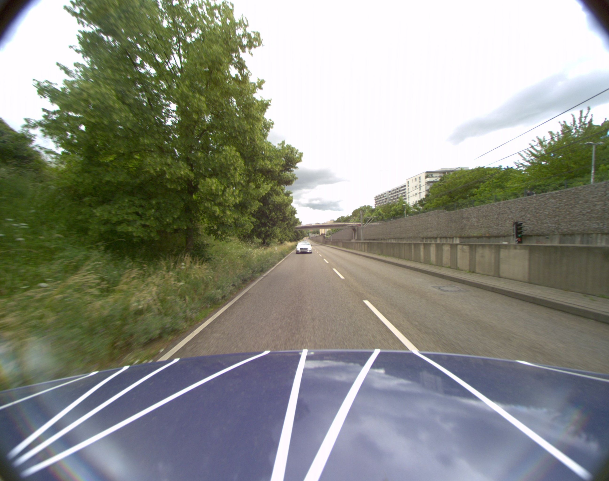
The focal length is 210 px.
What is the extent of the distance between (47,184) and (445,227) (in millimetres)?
29352

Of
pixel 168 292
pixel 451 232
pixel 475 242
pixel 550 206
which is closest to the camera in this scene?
pixel 168 292

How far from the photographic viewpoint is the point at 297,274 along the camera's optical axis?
10.6 metres

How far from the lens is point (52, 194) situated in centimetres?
708

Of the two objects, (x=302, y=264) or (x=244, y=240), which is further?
(x=244, y=240)

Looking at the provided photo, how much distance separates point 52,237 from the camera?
5648 mm

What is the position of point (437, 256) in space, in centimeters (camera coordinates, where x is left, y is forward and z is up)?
(-582, 945, -62)

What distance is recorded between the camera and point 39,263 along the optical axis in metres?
5.01

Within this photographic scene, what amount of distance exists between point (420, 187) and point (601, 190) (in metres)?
75.3

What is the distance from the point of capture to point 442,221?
2431 centimetres

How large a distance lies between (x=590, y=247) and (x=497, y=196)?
24.2 metres

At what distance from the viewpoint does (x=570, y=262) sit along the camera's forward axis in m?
4.69

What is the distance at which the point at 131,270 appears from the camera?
5.92 metres

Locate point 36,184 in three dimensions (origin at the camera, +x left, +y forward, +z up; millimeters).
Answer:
(9728, 7729, 2127)

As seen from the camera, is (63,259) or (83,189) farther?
(83,189)

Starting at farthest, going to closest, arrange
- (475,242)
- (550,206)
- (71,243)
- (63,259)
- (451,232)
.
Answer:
1. (451,232)
2. (475,242)
3. (550,206)
4. (71,243)
5. (63,259)

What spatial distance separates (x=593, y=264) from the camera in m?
4.28

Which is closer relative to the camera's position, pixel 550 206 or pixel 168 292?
pixel 168 292

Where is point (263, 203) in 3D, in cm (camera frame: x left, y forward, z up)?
(438, 2210, 407)

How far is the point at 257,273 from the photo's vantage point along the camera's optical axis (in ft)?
35.0

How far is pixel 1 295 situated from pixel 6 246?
1.70 metres

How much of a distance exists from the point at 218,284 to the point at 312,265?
26.3ft

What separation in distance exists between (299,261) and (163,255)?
10091 mm
